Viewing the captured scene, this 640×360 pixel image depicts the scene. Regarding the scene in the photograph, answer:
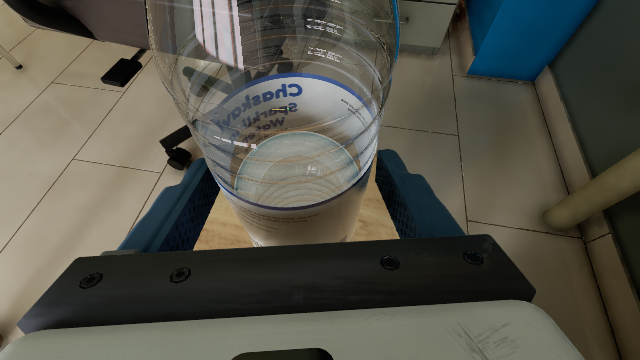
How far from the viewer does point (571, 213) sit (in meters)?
0.692

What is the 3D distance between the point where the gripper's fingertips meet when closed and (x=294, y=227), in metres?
0.062

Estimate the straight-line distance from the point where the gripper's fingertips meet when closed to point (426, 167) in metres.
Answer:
0.776

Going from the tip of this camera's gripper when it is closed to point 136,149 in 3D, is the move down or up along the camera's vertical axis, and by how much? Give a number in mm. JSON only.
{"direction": "up", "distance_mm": 89}

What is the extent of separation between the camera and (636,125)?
26.05 inches

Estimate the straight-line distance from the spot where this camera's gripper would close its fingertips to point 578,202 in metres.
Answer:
0.792

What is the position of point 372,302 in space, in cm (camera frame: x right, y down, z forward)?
(1.1, 2.6, 6.2)

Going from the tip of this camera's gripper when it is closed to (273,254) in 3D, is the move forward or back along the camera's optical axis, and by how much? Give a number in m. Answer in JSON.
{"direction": "back", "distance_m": 0.089}

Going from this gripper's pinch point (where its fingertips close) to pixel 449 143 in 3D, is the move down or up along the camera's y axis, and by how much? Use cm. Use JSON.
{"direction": "up", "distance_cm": 10.9}

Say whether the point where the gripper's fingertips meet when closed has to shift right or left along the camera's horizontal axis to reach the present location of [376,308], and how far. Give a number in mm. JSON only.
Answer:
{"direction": "right", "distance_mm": 25}

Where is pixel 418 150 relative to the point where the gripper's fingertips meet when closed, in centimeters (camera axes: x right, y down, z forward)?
(31.8, -8.5, 73.6)

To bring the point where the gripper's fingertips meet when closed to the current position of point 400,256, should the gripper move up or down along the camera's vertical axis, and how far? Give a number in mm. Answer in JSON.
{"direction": "down", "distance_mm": 25}

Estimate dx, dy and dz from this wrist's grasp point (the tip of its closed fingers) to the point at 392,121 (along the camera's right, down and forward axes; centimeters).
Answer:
(25.3, -18.8, 80.0)

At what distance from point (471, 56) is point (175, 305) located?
1.226 metres

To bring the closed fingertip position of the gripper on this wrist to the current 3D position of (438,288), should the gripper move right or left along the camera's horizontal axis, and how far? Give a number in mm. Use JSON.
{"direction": "right", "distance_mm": 39}

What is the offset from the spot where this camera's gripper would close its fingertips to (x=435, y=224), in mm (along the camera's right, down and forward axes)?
(53, 22, -61)

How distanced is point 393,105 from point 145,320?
3.367 feet

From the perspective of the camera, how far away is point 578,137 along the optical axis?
82.7 centimetres

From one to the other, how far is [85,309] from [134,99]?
117.0cm

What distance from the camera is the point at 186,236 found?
0.118 metres
